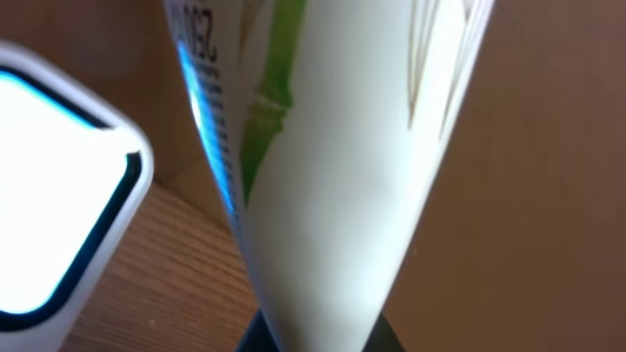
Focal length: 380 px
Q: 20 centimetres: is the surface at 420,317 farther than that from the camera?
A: yes
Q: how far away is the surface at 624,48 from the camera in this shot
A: 19.7 centimetres
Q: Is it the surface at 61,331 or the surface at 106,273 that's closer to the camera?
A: the surface at 61,331
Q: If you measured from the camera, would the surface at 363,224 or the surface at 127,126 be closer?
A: the surface at 363,224
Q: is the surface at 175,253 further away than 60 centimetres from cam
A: no
